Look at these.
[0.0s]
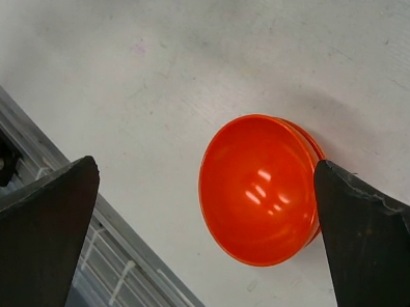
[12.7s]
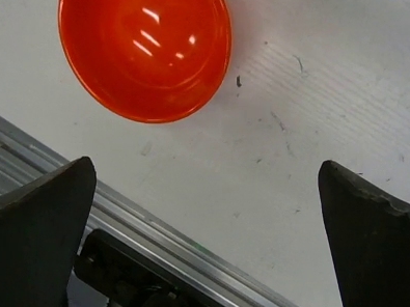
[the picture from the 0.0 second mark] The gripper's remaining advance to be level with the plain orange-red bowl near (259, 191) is 8 cm.
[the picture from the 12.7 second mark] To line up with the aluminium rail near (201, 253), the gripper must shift left.
